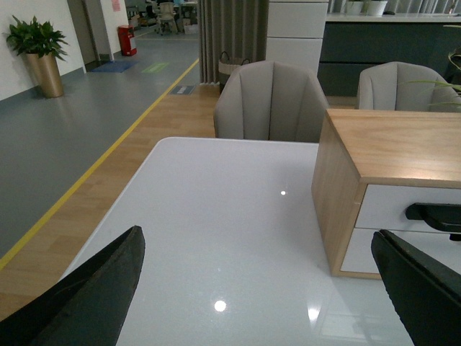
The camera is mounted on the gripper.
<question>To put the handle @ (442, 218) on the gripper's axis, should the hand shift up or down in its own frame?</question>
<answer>down</answer>
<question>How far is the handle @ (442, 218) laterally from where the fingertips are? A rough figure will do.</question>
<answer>0.27 m to the right</answer>
